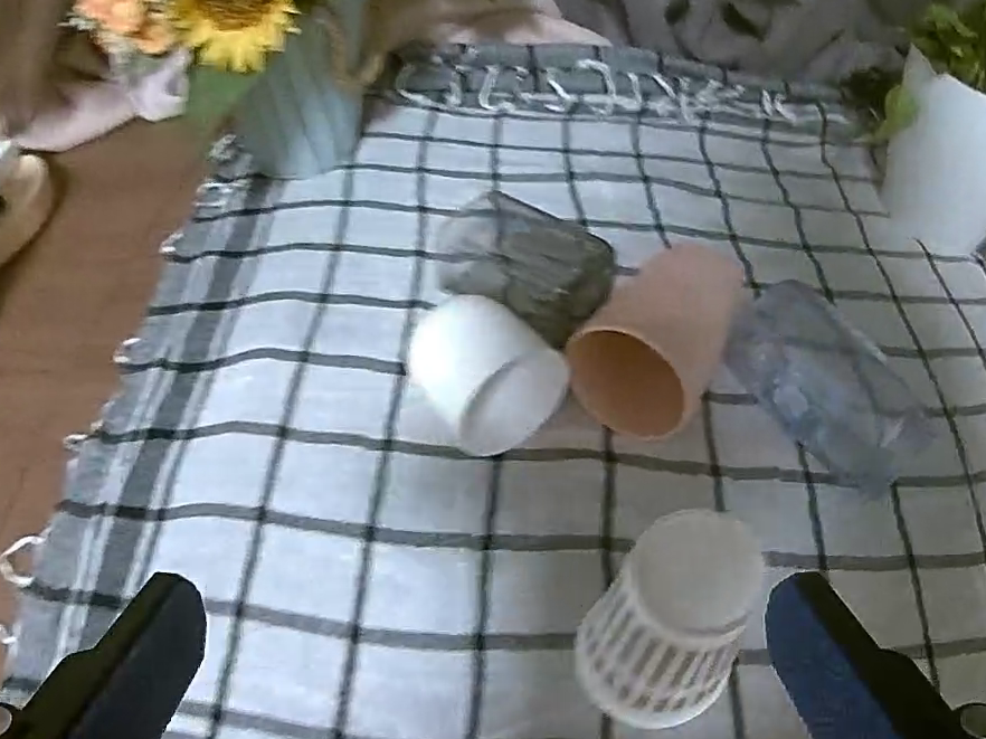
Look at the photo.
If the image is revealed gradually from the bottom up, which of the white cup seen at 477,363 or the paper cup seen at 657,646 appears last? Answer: the white cup
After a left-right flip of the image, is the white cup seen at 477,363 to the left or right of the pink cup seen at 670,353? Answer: right
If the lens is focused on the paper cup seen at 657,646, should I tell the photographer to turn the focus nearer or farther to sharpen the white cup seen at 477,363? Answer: farther
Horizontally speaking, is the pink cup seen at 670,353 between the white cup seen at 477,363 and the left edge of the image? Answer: no
